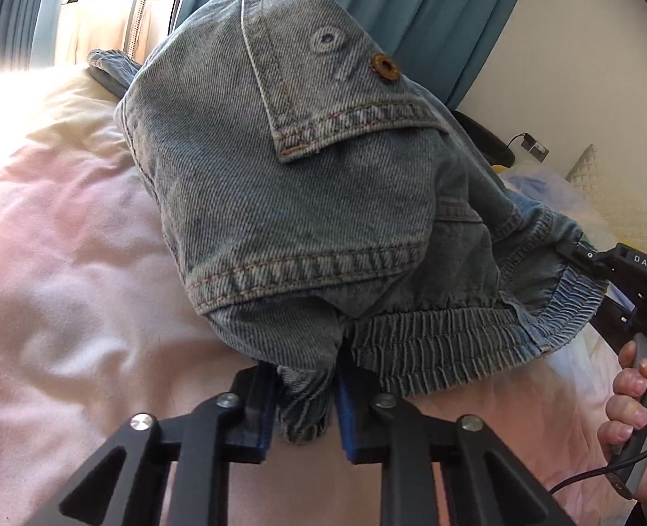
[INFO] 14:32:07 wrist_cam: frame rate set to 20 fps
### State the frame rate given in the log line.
20 fps

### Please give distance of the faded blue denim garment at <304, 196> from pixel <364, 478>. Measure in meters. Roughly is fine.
The straight-line distance between the faded blue denim garment at <304, 196> and pixel <364, 478> is 0.13 m.

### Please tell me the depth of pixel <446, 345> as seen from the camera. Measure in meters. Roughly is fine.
The camera sees pixel <446, 345> at a depth of 0.14 m.

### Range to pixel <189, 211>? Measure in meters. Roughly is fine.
Pixel <189, 211> lies at roughly 0.08 m from the camera.

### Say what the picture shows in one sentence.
Black grippers are handling a faded denim garment over a softly coloured bed.

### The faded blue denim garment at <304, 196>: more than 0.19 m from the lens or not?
nope

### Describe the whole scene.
A faded blue denim garment is held up above a bed with pale pink and cream bedding. Black gripper jaws are at the bottom of the view, and a hand holding another black gripper device is at the right. Blue curtains and a pale wall are in the background.

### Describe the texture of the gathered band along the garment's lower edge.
Ribbed, with elastic-like puckers

